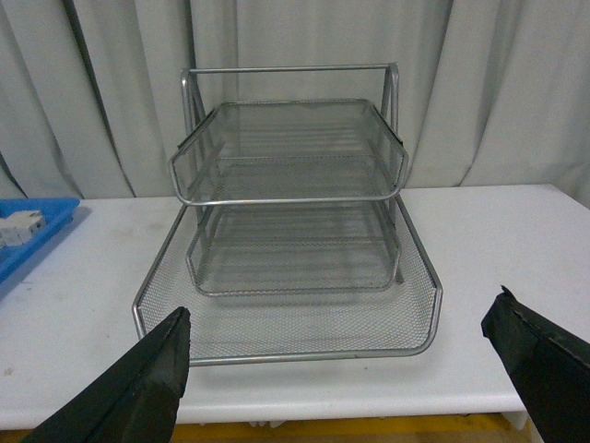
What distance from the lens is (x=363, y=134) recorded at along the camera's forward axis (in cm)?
68.6

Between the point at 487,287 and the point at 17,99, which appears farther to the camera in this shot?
the point at 17,99

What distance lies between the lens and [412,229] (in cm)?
38.7

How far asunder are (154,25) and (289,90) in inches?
9.39

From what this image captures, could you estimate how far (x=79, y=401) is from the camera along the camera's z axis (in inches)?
2.62

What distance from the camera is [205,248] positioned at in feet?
1.829

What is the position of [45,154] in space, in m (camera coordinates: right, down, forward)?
(-0.487, -0.139, 0.708)

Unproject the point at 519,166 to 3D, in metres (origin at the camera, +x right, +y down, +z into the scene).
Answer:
(0.444, -0.118, 0.723)

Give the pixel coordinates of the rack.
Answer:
(295, 199)

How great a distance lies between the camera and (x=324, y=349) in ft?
0.996

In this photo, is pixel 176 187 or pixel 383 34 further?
pixel 383 34

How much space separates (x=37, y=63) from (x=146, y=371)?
733 mm

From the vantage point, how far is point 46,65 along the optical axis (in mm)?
611

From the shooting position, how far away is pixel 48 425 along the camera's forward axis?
0.204 feet

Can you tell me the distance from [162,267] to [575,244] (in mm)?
614

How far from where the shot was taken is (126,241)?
628 millimetres

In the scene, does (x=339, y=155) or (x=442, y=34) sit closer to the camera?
(x=442, y=34)

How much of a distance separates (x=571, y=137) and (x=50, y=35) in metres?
0.935
